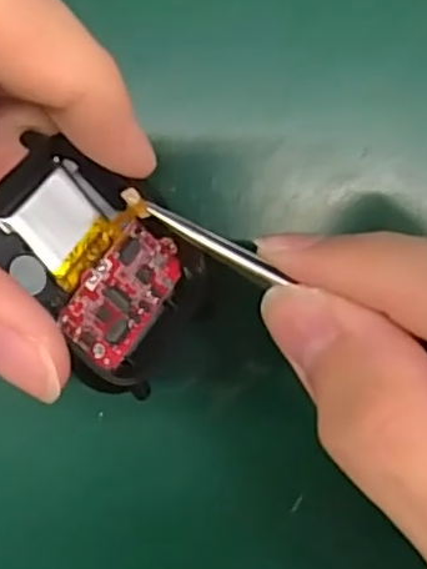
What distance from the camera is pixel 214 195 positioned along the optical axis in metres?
0.293

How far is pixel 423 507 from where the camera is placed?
0.113 meters

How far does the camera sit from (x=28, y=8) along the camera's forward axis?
0.102 m

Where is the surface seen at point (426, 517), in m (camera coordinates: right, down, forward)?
(0.033, 0.037, 0.114)

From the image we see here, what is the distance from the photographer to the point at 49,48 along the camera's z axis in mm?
107

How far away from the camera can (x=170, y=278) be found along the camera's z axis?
14.1 centimetres

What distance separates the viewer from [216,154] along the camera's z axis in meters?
0.291

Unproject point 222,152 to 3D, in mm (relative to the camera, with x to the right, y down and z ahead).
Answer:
(2, -52, 291)

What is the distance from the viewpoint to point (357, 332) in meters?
0.123

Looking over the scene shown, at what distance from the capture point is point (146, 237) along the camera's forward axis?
14.1 cm

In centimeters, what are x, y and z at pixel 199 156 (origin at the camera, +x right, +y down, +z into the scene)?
(-0.7, -5.0, 28.8)

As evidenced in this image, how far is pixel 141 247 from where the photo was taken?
0.140 metres

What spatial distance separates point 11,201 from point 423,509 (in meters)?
0.086
